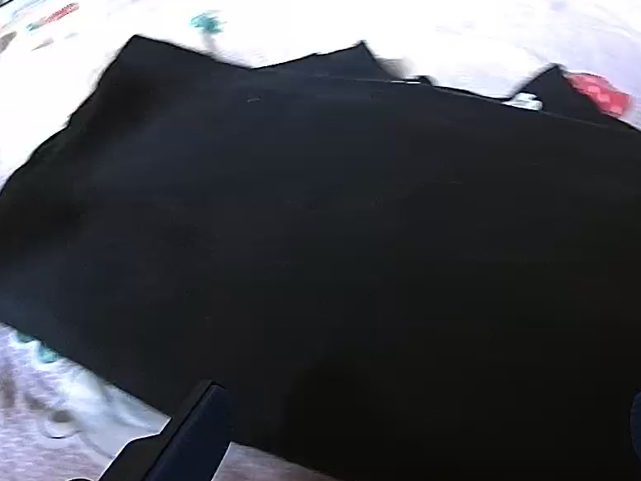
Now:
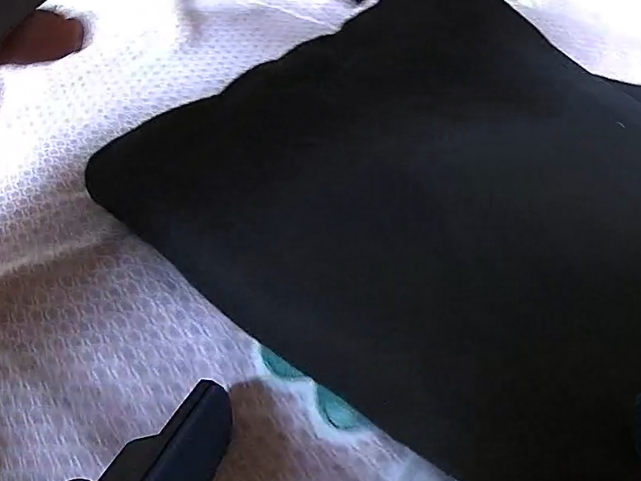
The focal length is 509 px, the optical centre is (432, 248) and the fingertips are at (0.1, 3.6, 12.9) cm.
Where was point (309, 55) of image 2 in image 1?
[42, 151]
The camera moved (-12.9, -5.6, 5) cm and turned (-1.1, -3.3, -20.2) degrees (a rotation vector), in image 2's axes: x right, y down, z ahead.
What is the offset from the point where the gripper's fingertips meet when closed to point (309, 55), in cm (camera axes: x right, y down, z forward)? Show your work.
Match in image 1: (42, 151)
Lens distortion: too large to triangulate
Depth ≈ 18.2 cm
Right of the camera ≈ -4.7 cm
Down from the camera ≈ -7.4 cm
From the fingertips = (right, down, depth) − fingertips = (-4.7, -7.4, 18.2) − (0.1, 3.6, 12.9) = (-4.8, -11.0, 5.3) cm
Between the fingers? no
